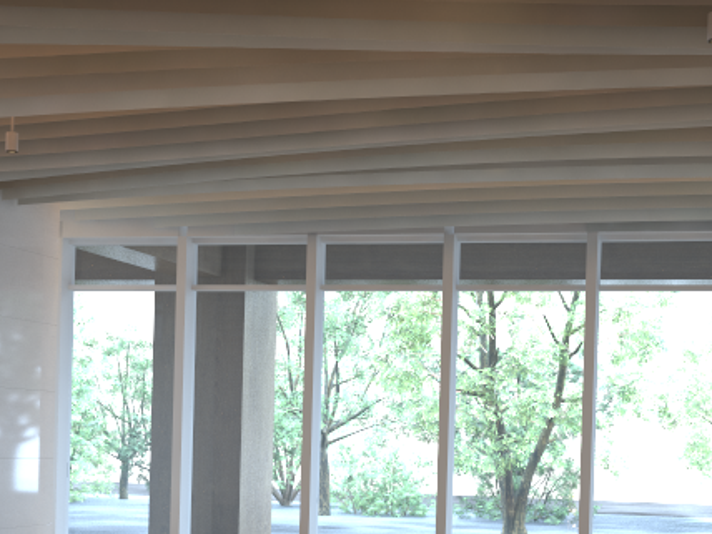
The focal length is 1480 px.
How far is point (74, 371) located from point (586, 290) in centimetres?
543

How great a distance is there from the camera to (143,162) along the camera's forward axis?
11.3m

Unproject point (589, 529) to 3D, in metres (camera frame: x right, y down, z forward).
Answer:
(2.20, 2.46, 13.65)

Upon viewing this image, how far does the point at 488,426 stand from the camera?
14211 mm

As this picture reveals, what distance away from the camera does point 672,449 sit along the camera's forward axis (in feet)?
45.0

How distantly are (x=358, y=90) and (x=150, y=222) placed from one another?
674 centimetres

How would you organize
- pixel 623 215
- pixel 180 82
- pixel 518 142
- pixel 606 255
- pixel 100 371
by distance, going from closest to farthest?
pixel 180 82, pixel 518 142, pixel 623 215, pixel 606 255, pixel 100 371

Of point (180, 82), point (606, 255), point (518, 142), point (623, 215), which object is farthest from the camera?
point (606, 255)

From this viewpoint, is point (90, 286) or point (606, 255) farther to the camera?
point (90, 286)

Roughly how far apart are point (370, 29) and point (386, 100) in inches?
90.7

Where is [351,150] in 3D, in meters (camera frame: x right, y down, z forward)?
(-0.03, -0.84, 11.07)

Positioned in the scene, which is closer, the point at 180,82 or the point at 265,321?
the point at 180,82

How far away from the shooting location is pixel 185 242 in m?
15.1

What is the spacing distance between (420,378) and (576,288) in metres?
1.75

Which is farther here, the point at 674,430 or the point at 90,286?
the point at 90,286

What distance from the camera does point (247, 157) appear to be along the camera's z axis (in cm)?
1075

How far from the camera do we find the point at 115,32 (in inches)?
307

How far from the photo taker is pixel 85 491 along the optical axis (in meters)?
15.3

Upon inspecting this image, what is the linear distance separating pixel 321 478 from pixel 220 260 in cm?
246

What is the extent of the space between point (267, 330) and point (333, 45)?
746 cm

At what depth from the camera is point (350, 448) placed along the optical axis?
14561 mm

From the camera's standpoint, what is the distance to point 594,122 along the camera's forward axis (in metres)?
9.38

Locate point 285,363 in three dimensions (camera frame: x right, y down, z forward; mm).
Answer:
(-711, 972, 14849)
